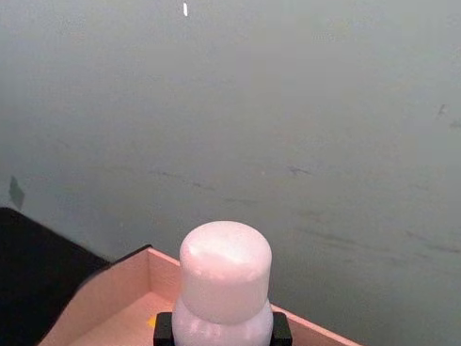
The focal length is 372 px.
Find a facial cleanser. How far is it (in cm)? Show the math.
Position in the image: (223, 334)
Edge pixels: (172, 314), (272, 312)
Apparent size = √((272 - 172)² + (314 - 312)²) = 100 px
Physical size ≈ 3.9 cm
Depth = focal length · physical size / apparent size = 372 · 3.9 / 100 = 14.5 cm
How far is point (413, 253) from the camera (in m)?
0.310
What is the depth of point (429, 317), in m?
0.319
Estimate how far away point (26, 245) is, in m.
0.660
